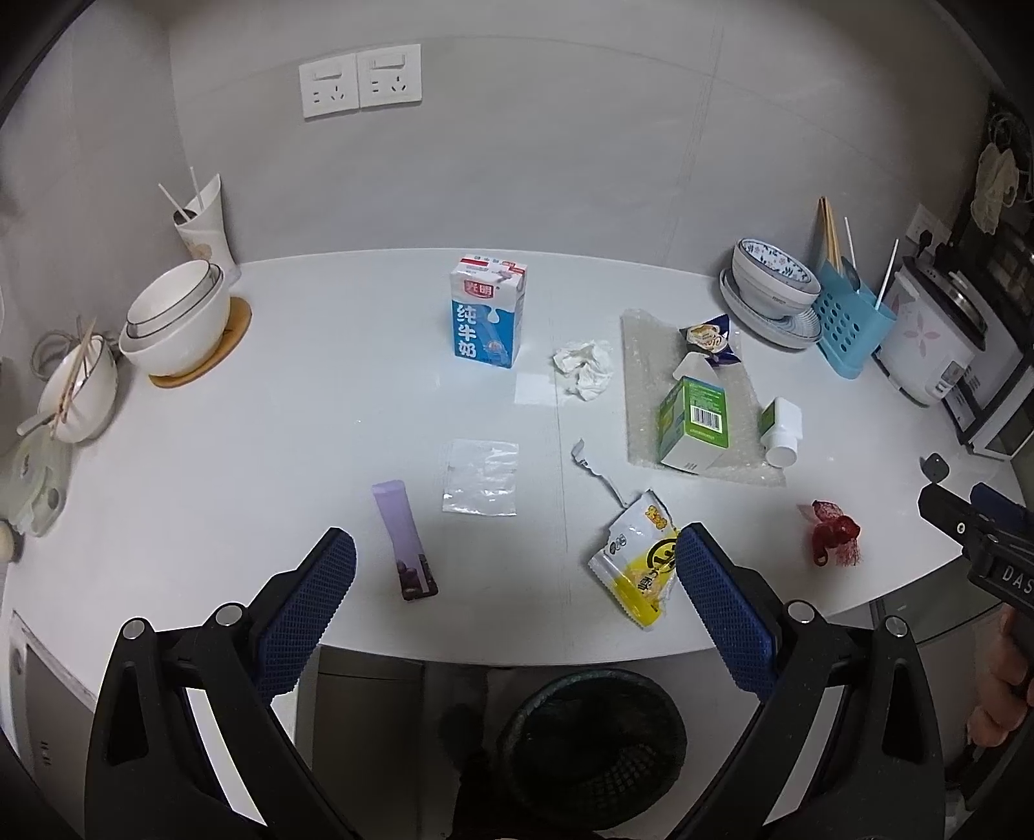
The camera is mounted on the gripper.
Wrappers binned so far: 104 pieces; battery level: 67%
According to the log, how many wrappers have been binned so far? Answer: 104 pieces
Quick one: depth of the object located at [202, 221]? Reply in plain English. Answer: Approximately 40.3 cm.
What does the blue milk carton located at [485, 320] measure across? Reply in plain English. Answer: Just about 6.9 cm.
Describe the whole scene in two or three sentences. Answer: A white counter stands against a grey wall with two socket panels, and empty wrappers, crumpled tissue, a carton and a green box are spread across it. Stacked bowls and utensil holders sit on both sides, with a rice cooker at the far right. Black gripper jaws with blue pads reach in from the bottom, above a dark basket-like bin on the floor.
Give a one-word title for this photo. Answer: Clutter
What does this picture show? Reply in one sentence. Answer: A gripper reaches over a white counter scattered with wrappers, small packages and a carton, with bowls and utensils at the sides.
